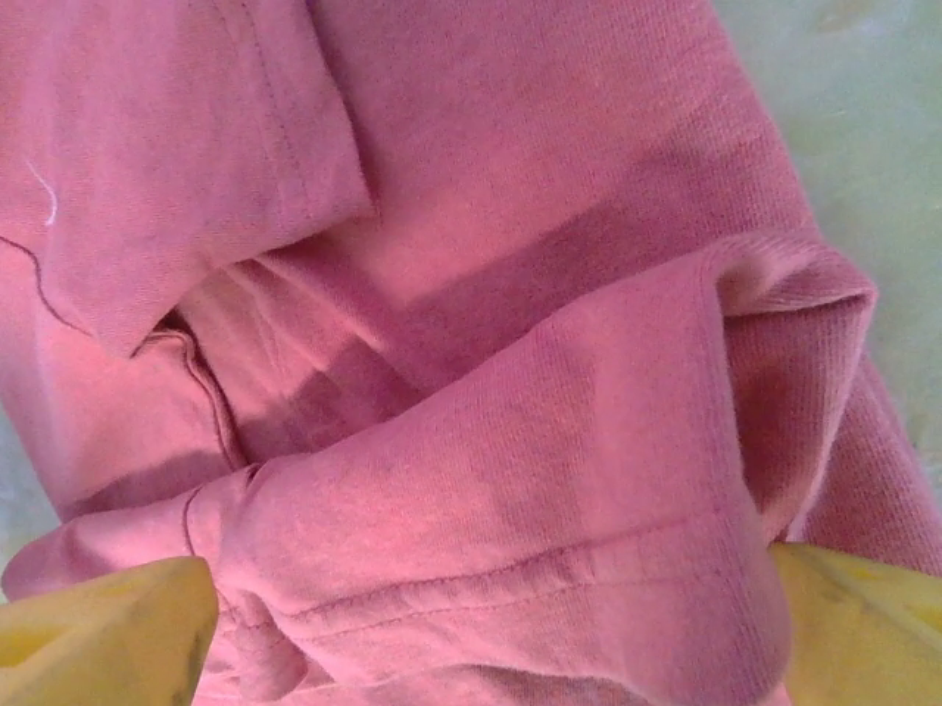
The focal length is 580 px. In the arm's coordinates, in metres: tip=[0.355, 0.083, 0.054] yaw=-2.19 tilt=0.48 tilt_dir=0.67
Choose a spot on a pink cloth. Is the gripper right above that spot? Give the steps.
Pink cloth: at (443, 316)
Spot straight below the gripper: (506, 550)
Offset right in the picture ≈ -0.025 m
Offset up in the picture ≈ 0.034 m
Picture right, in the arm's axes = (cos(yaw), sin(yaw)) = (cos(-2.19), sin(-2.19)) = (-0.580, -0.814)
Picture up, in the arm's axes = (-sin(yaw), cos(yaw)) = (0.814, -0.580)
Move = offset right × picture right + offset up × picture up = -0.025 × (-0.580, -0.814) + 0.034 × (0.814, -0.580) = (0.042, 0.001) m
Goal = tip + move = (0.355, 0.083) + (0.042, 0.001) = (0.397, 0.084) m
Distance to move = √(0.042² + 0.001²) = 0.042 m
Lined up (within 0.02 m)? 0.042 ≥ 0.02, so no
